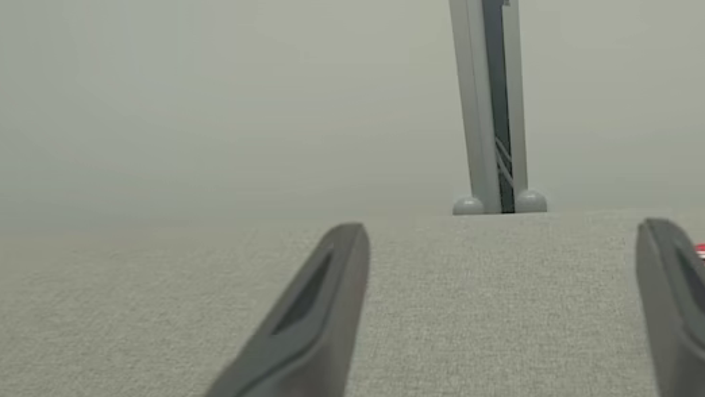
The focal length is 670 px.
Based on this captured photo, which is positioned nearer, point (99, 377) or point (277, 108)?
point (99, 377)

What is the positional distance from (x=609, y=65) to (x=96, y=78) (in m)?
0.593

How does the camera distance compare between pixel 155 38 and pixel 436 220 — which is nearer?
pixel 436 220

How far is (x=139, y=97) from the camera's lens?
84.6 centimetres

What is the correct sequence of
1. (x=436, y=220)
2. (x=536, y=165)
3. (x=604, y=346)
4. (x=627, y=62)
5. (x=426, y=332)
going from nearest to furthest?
1. (x=604, y=346)
2. (x=426, y=332)
3. (x=436, y=220)
4. (x=627, y=62)
5. (x=536, y=165)

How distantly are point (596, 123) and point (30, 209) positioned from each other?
0.722m

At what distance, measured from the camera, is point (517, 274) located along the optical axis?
1.362ft

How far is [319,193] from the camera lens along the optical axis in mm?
854

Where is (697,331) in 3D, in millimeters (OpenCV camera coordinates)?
(44, 17, 79)

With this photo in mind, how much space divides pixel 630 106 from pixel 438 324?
0.466 m

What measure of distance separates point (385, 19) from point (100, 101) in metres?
0.357

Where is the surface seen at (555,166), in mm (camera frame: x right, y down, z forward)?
(244, -38, 777)

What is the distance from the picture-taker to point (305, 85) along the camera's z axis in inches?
31.34

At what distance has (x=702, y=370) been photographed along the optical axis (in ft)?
0.250

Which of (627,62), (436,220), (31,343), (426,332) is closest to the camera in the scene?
(426,332)

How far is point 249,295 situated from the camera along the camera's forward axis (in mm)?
450

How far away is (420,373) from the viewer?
0.345 meters

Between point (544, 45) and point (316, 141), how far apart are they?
29.4 centimetres

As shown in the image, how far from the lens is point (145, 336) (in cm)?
42.7

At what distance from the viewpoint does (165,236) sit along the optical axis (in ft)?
1.872

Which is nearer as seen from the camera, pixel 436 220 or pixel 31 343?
pixel 31 343

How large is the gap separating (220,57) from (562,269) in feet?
1.716

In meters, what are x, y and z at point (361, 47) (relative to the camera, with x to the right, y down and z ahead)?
(0.011, -0.170, 0.763)
